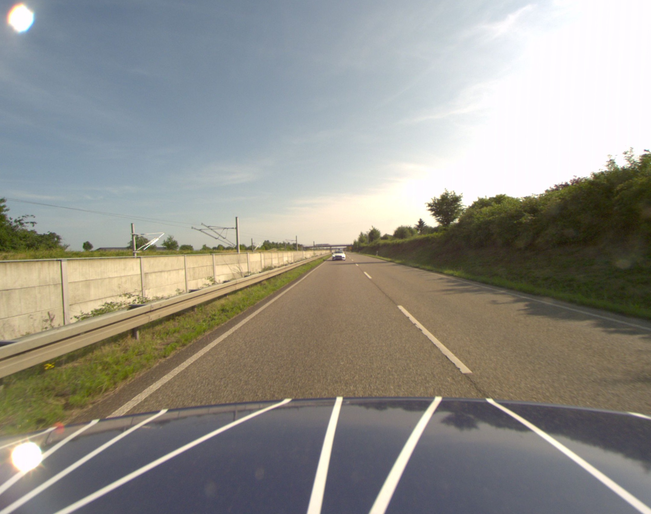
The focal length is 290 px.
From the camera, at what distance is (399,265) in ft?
74.8

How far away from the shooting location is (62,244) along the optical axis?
58397mm

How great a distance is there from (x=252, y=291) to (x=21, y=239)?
60.3m

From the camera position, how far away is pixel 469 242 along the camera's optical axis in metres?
24.3

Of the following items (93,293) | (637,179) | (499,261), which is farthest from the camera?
(499,261)

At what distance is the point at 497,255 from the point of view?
17.6 metres

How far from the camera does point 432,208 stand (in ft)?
117

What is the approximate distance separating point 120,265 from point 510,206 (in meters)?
25.3

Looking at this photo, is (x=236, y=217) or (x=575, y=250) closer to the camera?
(x=575, y=250)

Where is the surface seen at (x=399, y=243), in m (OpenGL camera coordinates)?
(14.42, 2.69, -55.14)

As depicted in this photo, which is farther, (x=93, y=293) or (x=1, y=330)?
(x=93, y=293)

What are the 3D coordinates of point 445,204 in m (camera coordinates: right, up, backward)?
(14.35, 6.24, -33.77)

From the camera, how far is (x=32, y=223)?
165 ft

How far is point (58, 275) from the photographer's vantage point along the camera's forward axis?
13261mm

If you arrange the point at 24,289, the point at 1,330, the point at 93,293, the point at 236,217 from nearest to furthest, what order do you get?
the point at 1,330 < the point at 24,289 < the point at 93,293 < the point at 236,217

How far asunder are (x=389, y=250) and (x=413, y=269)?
38.5 metres

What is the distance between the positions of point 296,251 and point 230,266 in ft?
149

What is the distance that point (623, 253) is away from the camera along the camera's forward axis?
33.5ft

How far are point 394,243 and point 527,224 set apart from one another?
43.5 m

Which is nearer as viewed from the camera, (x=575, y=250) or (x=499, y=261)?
(x=575, y=250)

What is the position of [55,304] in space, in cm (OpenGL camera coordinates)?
(-1139, -201, -1310)

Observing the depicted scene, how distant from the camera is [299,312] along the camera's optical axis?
800cm

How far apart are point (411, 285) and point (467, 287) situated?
81.5 inches
